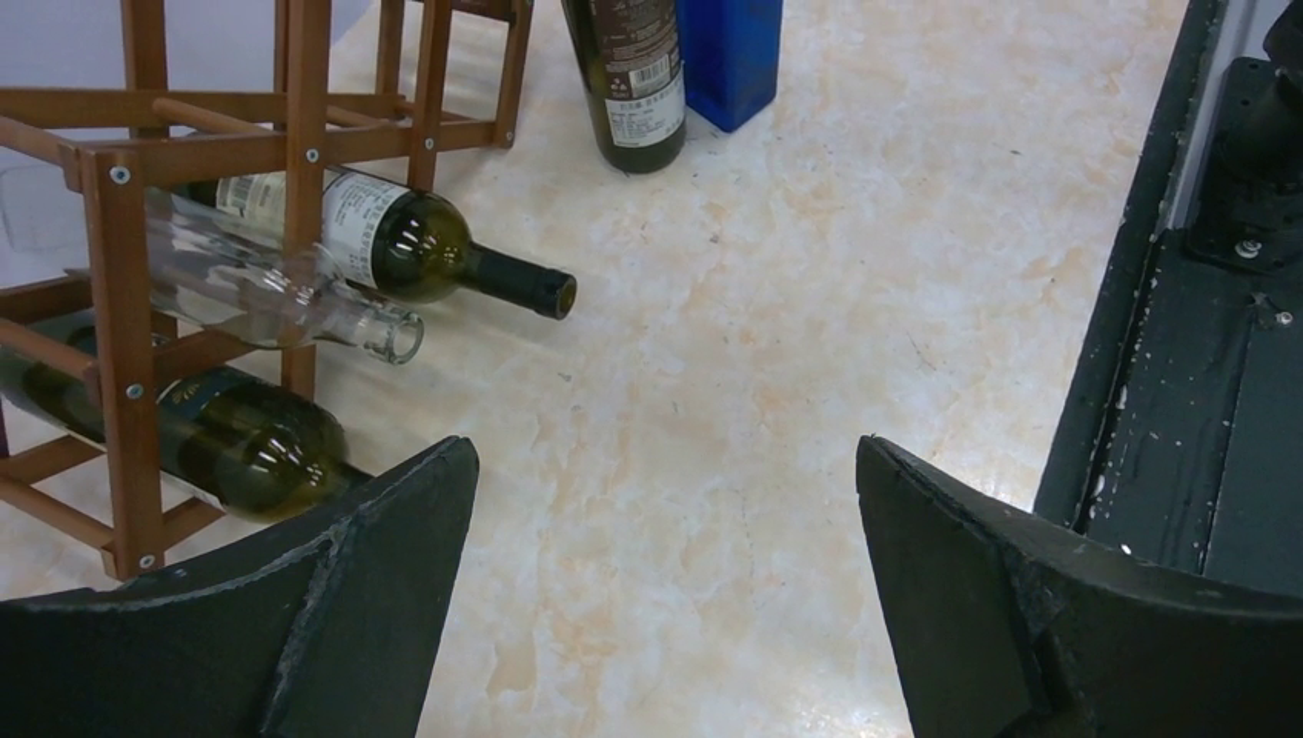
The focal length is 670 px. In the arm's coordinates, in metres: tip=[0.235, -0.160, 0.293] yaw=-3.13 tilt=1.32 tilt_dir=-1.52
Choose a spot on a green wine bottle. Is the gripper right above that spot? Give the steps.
Green wine bottle: at (395, 231)
Going straight down, the gripper lands at: (733, 601)
Gap right in the image ≈ -0.191 m
Gap up in the image ≈ 0.205 m
Image right, in the arm's axes = (cos(yaw), sin(yaw)) = (cos(-3.13), sin(-3.13)) = (-1.000, -0.012)
Image up, in the arm's axes = (-sin(yaw), cos(yaw)) = (0.012, -1.000)
Move = gap right × image right + gap up × image up = -0.191 × (-1.000, -0.012) + 0.205 × (0.012, -1.000) = (0.193, -0.203) m
New position = tip + move = (0.235, -0.160) + (0.193, -0.203) = (0.428, -0.363) m
Length of the move = √(0.193² + (-0.203)²) = 0.280 m
Lined up (within 0.02 m)? 0.280 ≥ 0.02, so no
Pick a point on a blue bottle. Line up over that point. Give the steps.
Blue bottle: at (735, 39)
Going straight down, the gripper lands at: (733, 601)
Gap right in the image ≈ 0.023 m
Gap up in the image ≈ 0.375 m
Image right, in the arm's axes = (cos(yaw), sin(yaw)) = (cos(-3.13), sin(-3.13)) = (-1.000, -0.012)
Image up, in the arm's axes = (-sin(yaw), cos(yaw)) = (0.012, -1.000)
Move = gap right × image right + gap up × image up = 0.023 × (-1.000, -0.012) + 0.375 × (0.012, -1.000) = (-0.018, -0.375) m
New position = tip + move = (0.235, -0.160) + (-0.018, -0.375) = (0.217, -0.535) m
Length of the move = √((-0.018)² + (-0.375)²) = 0.375 m
Lined up to begin with (within 0.02 m)? 0.375 ≥ 0.02, so no
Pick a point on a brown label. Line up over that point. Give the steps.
Brown label: at (653, 62)
Going straight down, the gripper lands at: (733, 601)
Gap right in the image ≈ -0.032 m
Gap up in the image ≈ 0.333 m
Image right, in the arm's axes = (cos(yaw), sin(yaw)) = (cos(-3.13), sin(-3.13)) = (-1.000, -0.012)
Image up, in the arm's axes = (-sin(yaw), cos(yaw)) = (0.012, -1.000)
Move = gap right × image right + gap up × image up = -0.032 × (-1.000, -0.012) + 0.333 × (0.012, -1.000) = (0.036, -0.333) m
New position = tip + move = (0.235, -0.160) + (0.036, -0.333) = (0.271, -0.493) m
Length of the move = √(0.036² + (-0.333)²) = 0.335 m
Lined up to begin with (within 0.02 m)? 0.335 ≥ 0.02, so no
